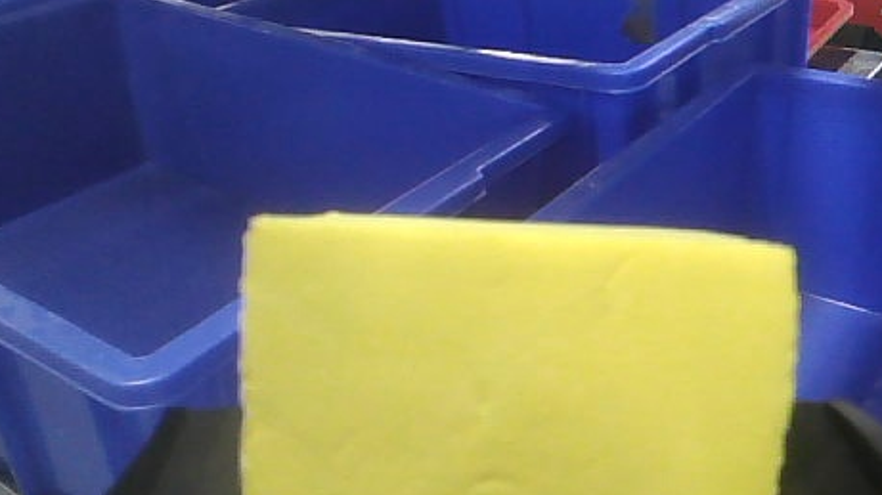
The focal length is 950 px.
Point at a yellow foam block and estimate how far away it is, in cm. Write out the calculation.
Location: (515, 432)
Edge pixels: (242, 457), (781, 463)
Size in the image = √((781 − 242)² + (463 − 457)²) = 539 px
True size ≈ 5.2 cm
Depth = focal length × true size / size in the image = 950 × 5.2 / 539 = 9.2 cm
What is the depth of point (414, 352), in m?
0.09
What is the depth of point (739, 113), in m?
0.66
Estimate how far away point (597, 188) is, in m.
0.52
